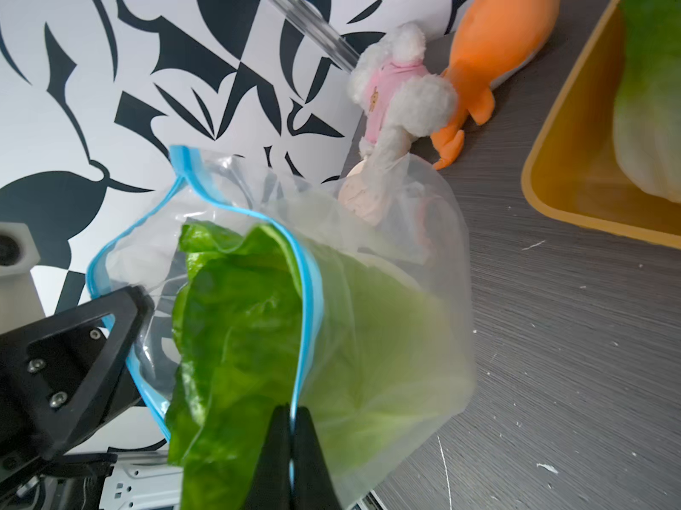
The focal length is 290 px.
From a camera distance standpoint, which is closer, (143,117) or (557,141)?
(557,141)

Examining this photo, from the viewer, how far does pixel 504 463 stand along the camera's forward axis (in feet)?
1.088

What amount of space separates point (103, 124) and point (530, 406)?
2.378 ft

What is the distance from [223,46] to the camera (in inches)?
21.56

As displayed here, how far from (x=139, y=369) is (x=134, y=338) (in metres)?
0.016

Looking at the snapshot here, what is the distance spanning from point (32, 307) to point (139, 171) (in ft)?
1.393

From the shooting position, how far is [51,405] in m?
0.126

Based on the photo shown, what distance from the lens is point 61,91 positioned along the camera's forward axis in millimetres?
411

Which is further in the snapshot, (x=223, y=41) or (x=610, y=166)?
(x=223, y=41)

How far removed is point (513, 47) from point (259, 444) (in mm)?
457

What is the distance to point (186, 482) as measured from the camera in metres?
0.091

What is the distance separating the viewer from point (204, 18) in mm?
518

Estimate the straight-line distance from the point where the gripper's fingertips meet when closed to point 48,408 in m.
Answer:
0.141

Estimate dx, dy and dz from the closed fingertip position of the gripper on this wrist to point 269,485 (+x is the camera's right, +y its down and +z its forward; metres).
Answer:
(-0.002, -0.004, -0.033)

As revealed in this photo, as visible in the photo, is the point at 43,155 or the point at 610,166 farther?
the point at 43,155

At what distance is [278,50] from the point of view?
61.4 centimetres

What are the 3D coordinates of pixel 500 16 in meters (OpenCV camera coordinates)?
(0.178, -0.254, 0.360)

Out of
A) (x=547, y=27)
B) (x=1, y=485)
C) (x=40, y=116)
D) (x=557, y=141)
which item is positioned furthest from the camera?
(x=40, y=116)

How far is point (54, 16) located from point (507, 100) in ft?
2.271

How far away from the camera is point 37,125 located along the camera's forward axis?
1.309 feet

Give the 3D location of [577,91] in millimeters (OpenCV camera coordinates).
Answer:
(226, -148, 318)

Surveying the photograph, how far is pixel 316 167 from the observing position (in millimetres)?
735

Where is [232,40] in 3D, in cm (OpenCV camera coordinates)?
(-22.0, -40.6, 55.6)

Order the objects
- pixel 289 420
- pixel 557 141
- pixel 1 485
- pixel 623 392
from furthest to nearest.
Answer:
pixel 557 141 > pixel 623 392 > pixel 1 485 > pixel 289 420

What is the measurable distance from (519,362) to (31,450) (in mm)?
416

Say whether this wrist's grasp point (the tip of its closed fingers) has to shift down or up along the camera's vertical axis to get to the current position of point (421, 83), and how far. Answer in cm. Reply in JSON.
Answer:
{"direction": "up", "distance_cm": 25.9}

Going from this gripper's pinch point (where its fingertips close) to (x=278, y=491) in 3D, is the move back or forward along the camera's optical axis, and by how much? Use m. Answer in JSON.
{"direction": "back", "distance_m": 0.034}
